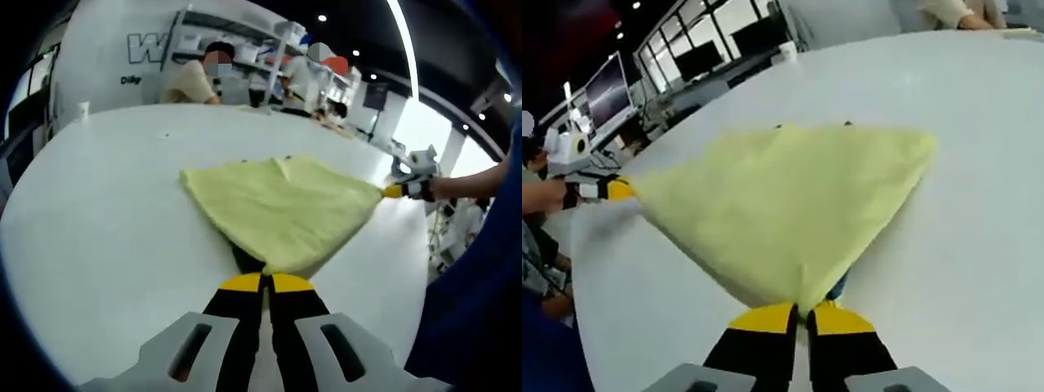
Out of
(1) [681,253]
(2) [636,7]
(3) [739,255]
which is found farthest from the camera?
(2) [636,7]

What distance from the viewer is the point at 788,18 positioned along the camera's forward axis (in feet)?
7.495

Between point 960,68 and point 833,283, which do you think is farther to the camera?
point 960,68

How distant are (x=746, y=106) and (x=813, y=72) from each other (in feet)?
0.748

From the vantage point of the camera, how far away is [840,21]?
224.7 cm

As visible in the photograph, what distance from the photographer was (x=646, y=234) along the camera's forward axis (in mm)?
308

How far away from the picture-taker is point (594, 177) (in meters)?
0.349

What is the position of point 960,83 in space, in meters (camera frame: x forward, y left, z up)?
(0.307, -0.278, 0.174)

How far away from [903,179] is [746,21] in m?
4.496

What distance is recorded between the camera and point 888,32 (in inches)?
83.23

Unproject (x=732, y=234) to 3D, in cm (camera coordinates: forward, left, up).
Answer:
(21.3, 4.2, -3.2)

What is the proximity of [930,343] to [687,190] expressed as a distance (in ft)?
1.005

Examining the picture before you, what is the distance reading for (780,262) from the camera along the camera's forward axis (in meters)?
0.169

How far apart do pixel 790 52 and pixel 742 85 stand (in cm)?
27.8

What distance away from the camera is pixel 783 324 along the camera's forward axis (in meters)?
0.088

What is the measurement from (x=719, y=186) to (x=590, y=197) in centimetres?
23.1

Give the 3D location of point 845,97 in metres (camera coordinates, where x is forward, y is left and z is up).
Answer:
(0.412, -0.107, 0.167)

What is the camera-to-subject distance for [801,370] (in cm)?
11.9

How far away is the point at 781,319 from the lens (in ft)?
0.303

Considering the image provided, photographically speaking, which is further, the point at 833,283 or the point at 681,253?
the point at 681,253

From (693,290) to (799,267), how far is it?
101 millimetres

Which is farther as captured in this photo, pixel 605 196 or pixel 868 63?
pixel 868 63

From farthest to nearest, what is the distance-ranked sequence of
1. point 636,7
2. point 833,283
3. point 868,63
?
point 636,7
point 868,63
point 833,283
